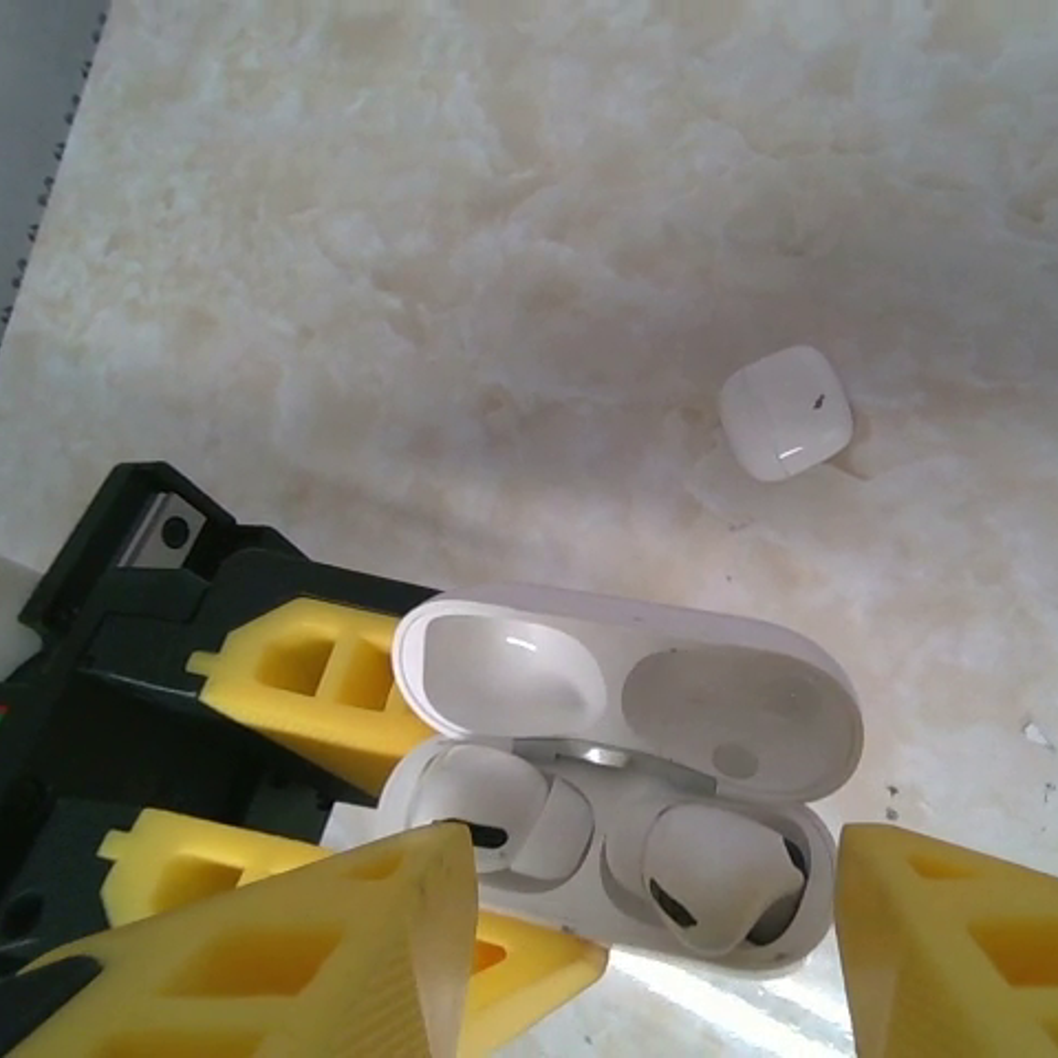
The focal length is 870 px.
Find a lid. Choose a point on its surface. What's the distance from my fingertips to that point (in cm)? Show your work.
Where the fingertips would meet: pixel (656, 865), depth ≈ 9.3 cm
Lid: pixel (735, 699), depth ≈ 10.3 cm
Forward = object depth - fingertip depth = 10.3 - 9.3 = 1.0 cm
Right of the fingertips ≈ 0.9 cm
Down from the fingertips ≈ -1.6 cm
Total distance = √(forward² + right² + down²) = √(1.0² + 0.9² + (-1.6)²) = 2.1 cm
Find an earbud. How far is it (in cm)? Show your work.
Position in the image: (525, 816)
Edges: (424, 774), (580, 857)
Span in the image = √((580 - 424)² + (857 - 774)²) = 177 px
True span ≈ 2.2 cm
Depth = focal length × true span / span in the image = 870 × 2.2 / 177 = 10.8 cm
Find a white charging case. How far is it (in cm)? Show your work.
Position in the image: (657, 706)
Edges: (586, 935), (643, 603)
Span in the image = √((643 - 586)² + (935 - 603)²) = 337 px
True span ≈ 4.2 cm
Depth = focal length × true span / span in the image = 870 × 4.2 / 337 = 10.8 cm
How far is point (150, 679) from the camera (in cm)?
12.7
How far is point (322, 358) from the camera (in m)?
0.431
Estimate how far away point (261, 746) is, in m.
0.143
